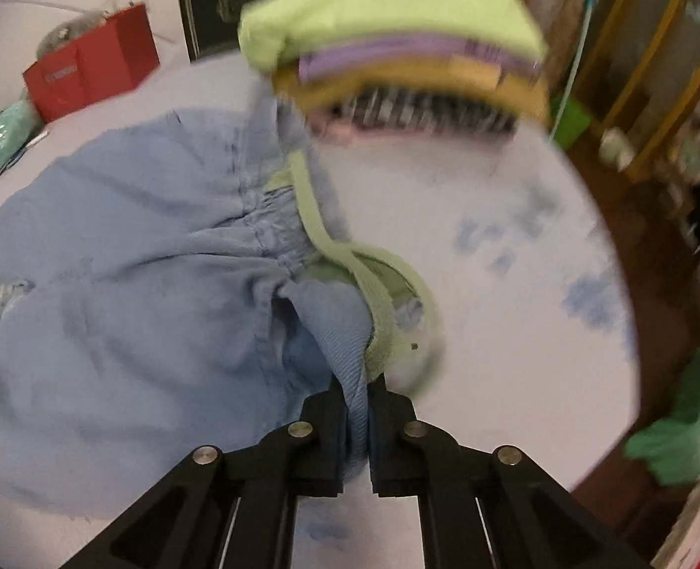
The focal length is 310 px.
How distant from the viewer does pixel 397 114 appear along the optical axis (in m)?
0.253

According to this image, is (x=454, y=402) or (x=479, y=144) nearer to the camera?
(x=454, y=402)

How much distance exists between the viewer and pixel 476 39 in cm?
18.2

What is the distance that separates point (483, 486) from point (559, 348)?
213mm

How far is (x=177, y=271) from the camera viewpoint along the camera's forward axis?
198mm

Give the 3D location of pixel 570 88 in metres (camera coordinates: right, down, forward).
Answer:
(0.890, -0.800, 0.808)

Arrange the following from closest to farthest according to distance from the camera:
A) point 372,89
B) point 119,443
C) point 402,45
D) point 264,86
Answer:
point 119,443 < point 402,45 < point 372,89 < point 264,86

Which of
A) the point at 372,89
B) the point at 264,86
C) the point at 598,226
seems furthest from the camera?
the point at 264,86

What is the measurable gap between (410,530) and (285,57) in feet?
1.220

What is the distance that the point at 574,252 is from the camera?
0.856 feet

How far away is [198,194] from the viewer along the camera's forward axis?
22.9 centimetres

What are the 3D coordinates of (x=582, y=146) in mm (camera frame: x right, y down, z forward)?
(995, -602, 938)

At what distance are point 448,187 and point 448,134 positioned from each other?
0.089 metres

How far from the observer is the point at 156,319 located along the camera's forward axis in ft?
0.594

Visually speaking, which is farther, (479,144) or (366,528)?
(479,144)

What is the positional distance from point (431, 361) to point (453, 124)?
0.753 ft

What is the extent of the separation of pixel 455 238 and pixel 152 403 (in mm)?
263

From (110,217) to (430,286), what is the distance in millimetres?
297

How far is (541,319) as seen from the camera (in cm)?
22.5

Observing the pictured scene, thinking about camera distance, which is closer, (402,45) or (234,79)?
(402,45)

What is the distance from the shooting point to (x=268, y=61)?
0.199 meters

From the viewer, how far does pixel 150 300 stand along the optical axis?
187 mm

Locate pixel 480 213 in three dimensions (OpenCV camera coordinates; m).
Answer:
(0.122, -0.067, 0.265)
